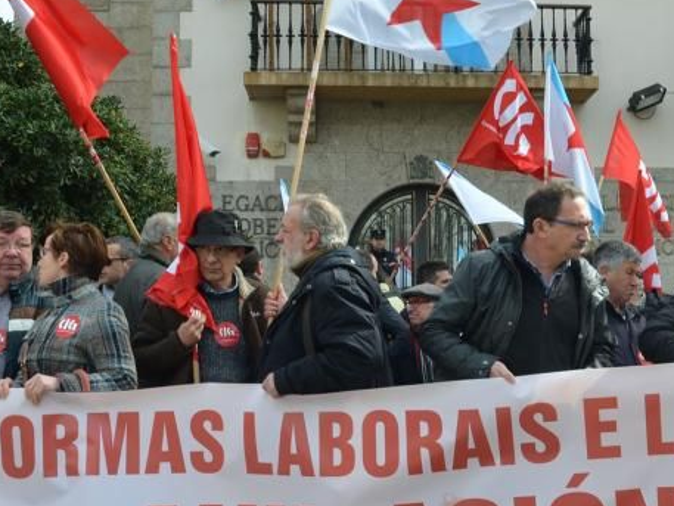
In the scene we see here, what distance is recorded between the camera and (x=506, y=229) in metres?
11.7

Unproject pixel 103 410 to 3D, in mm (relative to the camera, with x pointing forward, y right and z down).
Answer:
(3974, -841, 576)

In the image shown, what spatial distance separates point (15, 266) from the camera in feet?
15.9

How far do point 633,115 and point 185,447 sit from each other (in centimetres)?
939

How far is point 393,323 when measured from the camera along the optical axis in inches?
200

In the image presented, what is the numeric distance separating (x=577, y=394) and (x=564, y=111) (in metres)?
5.16

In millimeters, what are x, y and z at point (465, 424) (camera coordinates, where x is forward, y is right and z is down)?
(3806, 470, 624)

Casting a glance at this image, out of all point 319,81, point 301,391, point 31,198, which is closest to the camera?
point 301,391

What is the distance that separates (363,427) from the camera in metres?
3.86

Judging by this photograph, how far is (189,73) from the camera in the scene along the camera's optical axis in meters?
12.1

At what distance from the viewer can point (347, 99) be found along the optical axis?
1213 centimetres

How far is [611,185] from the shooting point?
12029mm

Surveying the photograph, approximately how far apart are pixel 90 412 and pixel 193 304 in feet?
2.10

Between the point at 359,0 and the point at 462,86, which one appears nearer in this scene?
the point at 359,0

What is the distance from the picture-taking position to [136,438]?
3.95 metres

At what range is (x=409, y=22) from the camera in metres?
5.38

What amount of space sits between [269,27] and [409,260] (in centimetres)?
306

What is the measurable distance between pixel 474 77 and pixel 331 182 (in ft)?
6.66

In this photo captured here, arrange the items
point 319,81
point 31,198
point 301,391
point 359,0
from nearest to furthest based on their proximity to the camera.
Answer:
point 301,391 < point 359,0 < point 31,198 < point 319,81

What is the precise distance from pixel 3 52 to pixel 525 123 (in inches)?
160

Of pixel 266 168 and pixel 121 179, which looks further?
pixel 266 168

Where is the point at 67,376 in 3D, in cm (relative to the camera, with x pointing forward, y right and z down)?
(403, -99, 46)

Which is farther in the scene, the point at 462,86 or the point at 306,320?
the point at 462,86
